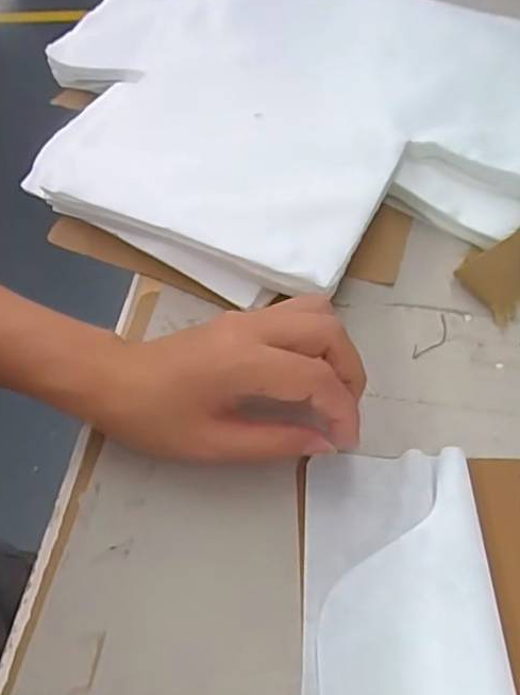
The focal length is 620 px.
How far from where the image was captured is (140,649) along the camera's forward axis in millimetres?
292

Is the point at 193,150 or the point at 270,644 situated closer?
the point at 270,644

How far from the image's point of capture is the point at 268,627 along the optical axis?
29.3cm

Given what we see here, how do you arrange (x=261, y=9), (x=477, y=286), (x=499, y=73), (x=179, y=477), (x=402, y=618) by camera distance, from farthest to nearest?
(x=261, y=9) > (x=499, y=73) > (x=477, y=286) > (x=179, y=477) > (x=402, y=618)

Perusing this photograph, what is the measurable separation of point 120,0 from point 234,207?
27.8cm

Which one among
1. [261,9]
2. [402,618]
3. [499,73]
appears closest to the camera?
[402,618]

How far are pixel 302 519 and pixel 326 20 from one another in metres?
0.370

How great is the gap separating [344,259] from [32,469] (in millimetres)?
320

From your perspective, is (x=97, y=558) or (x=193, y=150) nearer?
(x=97, y=558)

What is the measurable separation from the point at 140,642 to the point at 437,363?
0.209m

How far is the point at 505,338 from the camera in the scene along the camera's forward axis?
36.1 centimetres

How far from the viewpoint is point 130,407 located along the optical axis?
289 mm

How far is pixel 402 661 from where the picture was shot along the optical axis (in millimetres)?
277

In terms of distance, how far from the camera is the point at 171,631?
29.5cm

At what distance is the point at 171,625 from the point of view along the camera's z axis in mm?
296

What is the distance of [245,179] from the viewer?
38.5cm

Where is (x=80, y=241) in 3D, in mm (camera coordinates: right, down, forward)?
(-125, -74, 420)

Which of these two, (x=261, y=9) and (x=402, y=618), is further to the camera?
(x=261, y=9)

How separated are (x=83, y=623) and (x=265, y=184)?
0.258m

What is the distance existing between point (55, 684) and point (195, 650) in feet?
0.202

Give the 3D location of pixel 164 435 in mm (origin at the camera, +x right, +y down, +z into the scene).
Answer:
(-44, 40, 290)

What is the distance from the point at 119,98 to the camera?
0.447 metres

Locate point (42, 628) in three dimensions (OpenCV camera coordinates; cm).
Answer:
(-10.1, 12.8, 29.8)
